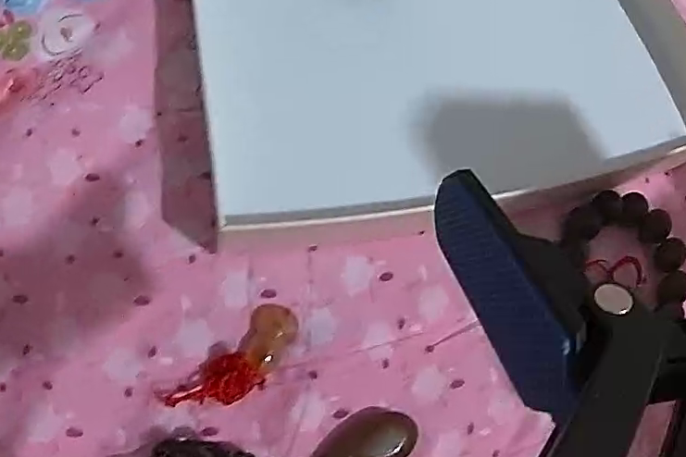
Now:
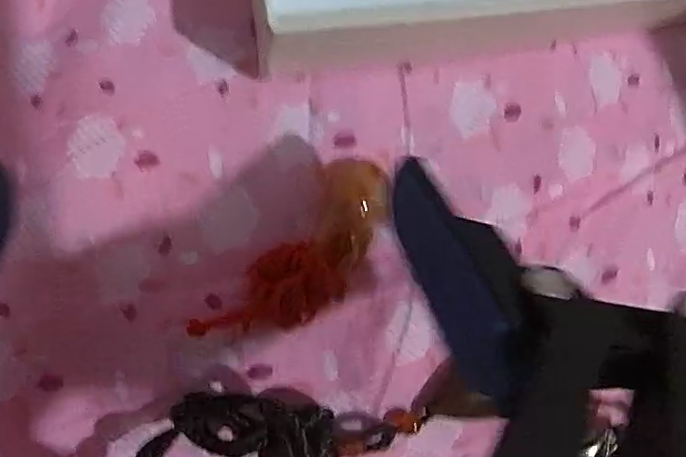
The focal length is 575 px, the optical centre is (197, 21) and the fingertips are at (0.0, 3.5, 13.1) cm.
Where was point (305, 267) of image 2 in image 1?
[239, 368]
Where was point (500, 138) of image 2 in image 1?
[375, 293]
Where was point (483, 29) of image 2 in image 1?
[369, 224]
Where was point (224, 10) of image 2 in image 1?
[195, 208]
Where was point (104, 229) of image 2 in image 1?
[114, 340]
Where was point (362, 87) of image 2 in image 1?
[283, 260]
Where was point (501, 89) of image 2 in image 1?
[380, 262]
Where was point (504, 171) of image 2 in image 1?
[377, 314]
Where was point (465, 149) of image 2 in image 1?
[350, 300]
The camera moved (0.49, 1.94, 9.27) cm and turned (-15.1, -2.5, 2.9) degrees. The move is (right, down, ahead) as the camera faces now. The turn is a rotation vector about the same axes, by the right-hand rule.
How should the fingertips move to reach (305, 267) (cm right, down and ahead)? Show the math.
In image 1: (239, 368)
Lens distortion: too large to triangulate
Depth by eye ≈ 12.5 cm
Right of the camera ≈ 2.5 cm
Down from the camera ≈ 5.8 cm
From the fingertips = (right, down, depth) - fingertips = (2.5, 5.8, 12.5) - (0.0, 3.5, 13.1) = (2.5, 2.3, -0.6) cm
If I closed now, would that point be between the fingertips? no
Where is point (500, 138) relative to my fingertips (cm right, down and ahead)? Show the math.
In image 1: (375, 293)
Lens distortion: large, but it has little effect on this depth
With the camera's turn undone = (375, 293) rotated by (15.1, 2.5, -2.9) degrees = (396, 118)
Shift in x = 396 - 500 = -104 px
Pixels from centre = 396 - 197 = 199 px
Depth = (focal length × move right - pixels from centre × move ahead) / shift = (575 × 0.49 - 199 × 9.27) / (-104) = (281.75 - 1844.73) / (-104) = -1562.98 / (-104) = 15.0 cm
Right of the camera ≈ 8.9 cm
Down from the camera ≈ 3.5 cm
From the fingertips = (right, down, depth) - fingertips = (8.9, 3.5, 15.0) - (0.0, 3.5, 13.1) = (8.9, 0.0, 1.9) cm
If I closed now, would that point be between the fingertips? no
